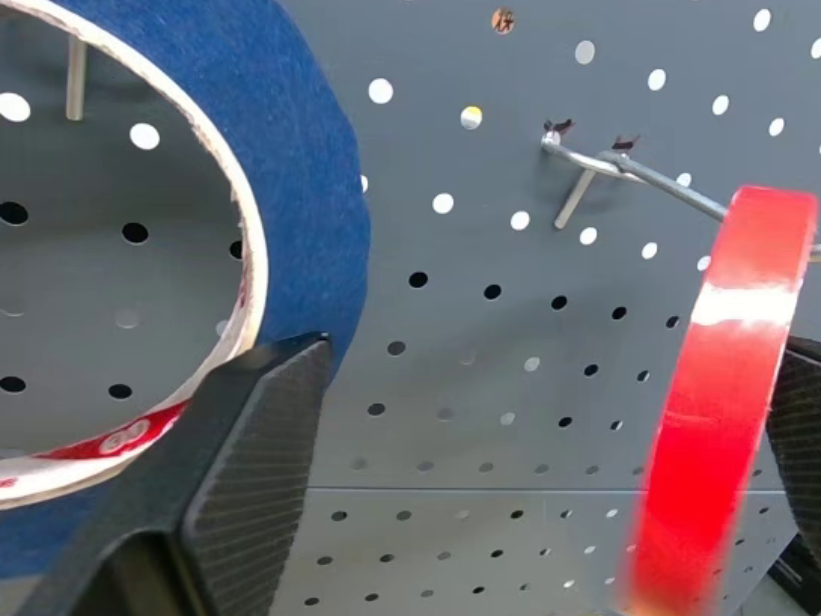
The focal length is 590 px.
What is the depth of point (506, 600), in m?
0.27
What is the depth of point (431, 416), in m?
0.19
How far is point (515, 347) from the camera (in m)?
0.19
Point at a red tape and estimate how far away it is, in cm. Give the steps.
Position in the image: (717, 404)
Edge pixels: (668, 396), (764, 422)
Span in pixels = √((764 - 668)² + (422 - 396)²) = 99 px
Physical span ≈ 1.4 cm
Depth = focal length × physical span / span in pixels = 590 × 1.4 / 99 = 8.3 cm
